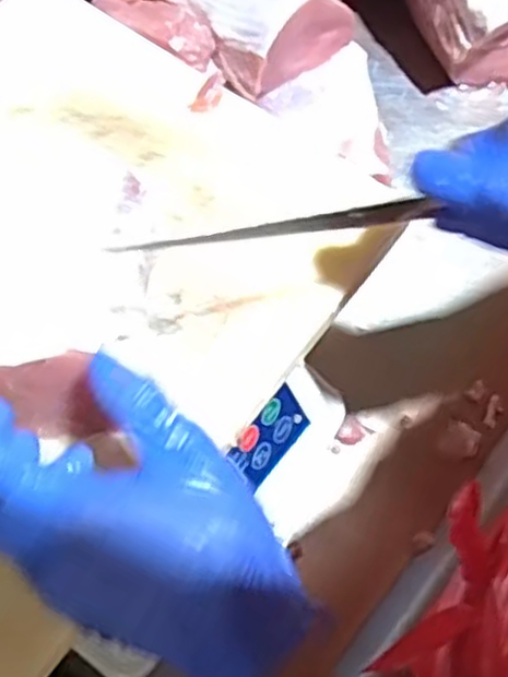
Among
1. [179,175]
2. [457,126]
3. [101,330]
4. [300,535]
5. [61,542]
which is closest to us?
[61,542]

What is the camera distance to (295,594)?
32.7cm

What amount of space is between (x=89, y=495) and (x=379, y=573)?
32.5 cm

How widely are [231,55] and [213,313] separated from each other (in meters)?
0.281

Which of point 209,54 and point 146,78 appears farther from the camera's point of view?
point 209,54

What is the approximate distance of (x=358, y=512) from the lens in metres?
0.595

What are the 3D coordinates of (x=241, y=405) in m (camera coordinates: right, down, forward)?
(-0.006, 0.035, 0.433)

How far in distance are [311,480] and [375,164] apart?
25.9 cm

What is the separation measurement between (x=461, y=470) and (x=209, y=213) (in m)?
0.275

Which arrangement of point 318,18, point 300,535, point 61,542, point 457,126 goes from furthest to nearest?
point 457,126
point 318,18
point 300,535
point 61,542

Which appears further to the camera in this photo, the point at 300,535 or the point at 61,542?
the point at 300,535

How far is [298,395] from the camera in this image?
21.75 inches

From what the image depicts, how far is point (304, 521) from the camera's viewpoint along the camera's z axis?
588 millimetres

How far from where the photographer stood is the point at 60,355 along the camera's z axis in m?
0.383

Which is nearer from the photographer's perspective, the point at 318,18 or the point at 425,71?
the point at 318,18

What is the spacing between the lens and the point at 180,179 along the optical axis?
48.4 centimetres

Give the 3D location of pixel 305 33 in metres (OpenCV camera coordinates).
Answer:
(0.042, -0.247, 0.653)

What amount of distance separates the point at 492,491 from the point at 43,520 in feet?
1.259

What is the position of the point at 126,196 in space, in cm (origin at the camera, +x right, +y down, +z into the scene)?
(-6.7, -7.5, 43.3)

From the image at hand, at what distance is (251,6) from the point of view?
2.070 ft

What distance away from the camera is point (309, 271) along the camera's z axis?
1.481 ft

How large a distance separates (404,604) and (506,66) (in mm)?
480

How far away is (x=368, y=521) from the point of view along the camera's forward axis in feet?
1.946
